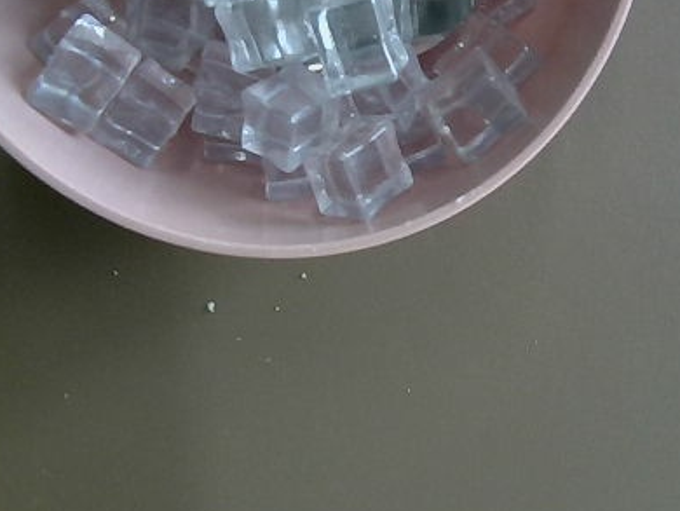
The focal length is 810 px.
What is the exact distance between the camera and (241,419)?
0.324 m

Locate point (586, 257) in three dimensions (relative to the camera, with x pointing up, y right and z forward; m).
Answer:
(-0.001, 0.099, 0.319)

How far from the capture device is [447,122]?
241mm

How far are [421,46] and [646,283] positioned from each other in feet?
0.488

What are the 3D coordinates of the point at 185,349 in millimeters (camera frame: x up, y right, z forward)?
(-37, -60, 321)

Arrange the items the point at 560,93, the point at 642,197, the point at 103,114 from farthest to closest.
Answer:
the point at 642,197 → the point at 103,114 → the point at 560,93

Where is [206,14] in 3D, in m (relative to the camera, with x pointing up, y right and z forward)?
(0.074, -0.041, 0.249)

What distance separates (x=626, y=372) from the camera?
12.77 inches

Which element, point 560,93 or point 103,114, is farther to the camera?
point 103,114

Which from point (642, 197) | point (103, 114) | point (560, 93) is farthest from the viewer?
point (642, 197)

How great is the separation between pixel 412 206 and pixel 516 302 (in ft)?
0.359

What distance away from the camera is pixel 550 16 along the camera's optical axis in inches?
9.92

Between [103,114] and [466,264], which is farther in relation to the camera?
[466,264]

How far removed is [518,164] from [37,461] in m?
0.224

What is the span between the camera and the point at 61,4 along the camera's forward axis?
0.272 m

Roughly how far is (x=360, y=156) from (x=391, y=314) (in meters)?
0.103

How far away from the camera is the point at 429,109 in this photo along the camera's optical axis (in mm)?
241

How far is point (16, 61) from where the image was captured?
0.245 m

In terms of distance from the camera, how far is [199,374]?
32.2cm

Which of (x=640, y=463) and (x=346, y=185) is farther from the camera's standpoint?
(x=640, y=463)

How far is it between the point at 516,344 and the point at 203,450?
0.131 meters

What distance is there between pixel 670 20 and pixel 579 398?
0.513 feet

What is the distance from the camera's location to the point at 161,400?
323 millimetres
